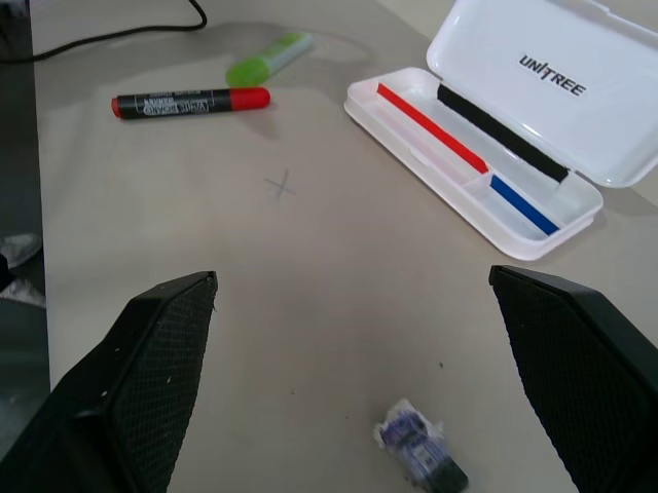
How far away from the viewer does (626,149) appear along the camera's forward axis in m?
0.265

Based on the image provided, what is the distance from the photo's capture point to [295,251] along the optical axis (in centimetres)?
24.7

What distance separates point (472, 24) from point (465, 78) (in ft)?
0.134

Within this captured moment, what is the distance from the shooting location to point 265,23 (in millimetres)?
435

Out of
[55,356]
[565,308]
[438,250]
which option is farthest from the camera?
[438,250]

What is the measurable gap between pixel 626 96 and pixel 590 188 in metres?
0.063

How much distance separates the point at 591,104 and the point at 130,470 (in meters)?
0.328

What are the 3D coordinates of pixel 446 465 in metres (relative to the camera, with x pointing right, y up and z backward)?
(0.051, -0.089, -0.165)

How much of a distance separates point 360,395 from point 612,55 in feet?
0.868

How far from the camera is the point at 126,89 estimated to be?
1.127 feet

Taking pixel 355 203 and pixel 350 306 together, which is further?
pixel 355 203

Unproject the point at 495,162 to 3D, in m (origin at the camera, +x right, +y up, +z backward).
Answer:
(0.133, 0.066, -0.314)

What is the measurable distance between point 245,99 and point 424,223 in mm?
174

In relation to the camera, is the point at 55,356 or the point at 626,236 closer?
the point at 55,356

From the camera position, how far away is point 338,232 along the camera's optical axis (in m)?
0.259

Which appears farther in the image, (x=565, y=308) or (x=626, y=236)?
(x=626, y=236)

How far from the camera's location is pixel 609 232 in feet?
0.898

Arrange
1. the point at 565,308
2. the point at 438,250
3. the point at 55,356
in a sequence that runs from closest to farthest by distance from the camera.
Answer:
1. the point at 565,308
2. the point at 55,356
3. the point at 438,250

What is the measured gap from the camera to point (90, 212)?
25.9 centimetres

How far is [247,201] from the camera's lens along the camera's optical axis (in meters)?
0.271

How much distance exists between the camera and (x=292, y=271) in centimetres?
23.7

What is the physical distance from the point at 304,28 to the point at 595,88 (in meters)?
0.289

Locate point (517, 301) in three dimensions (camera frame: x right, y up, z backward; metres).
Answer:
(0.044, -0.012, -0.091)
